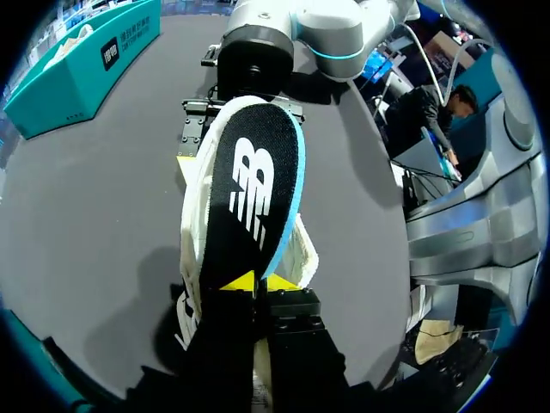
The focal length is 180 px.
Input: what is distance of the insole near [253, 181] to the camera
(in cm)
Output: approximately 9.6 cm
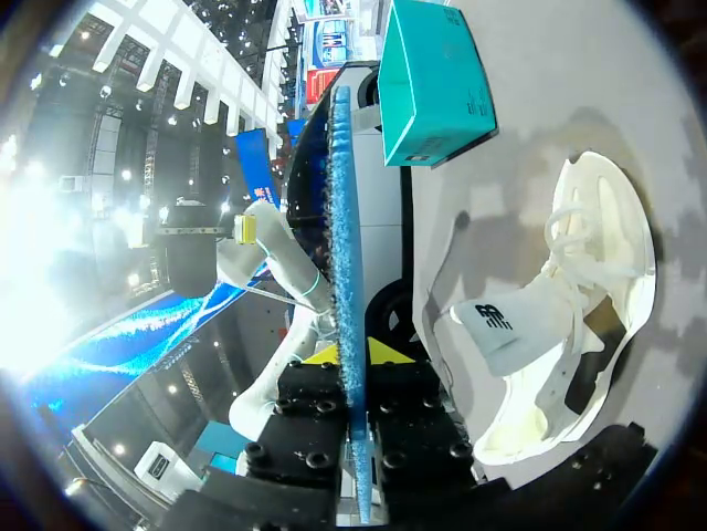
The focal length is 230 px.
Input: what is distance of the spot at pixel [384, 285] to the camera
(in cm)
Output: approximately 274.4 cm
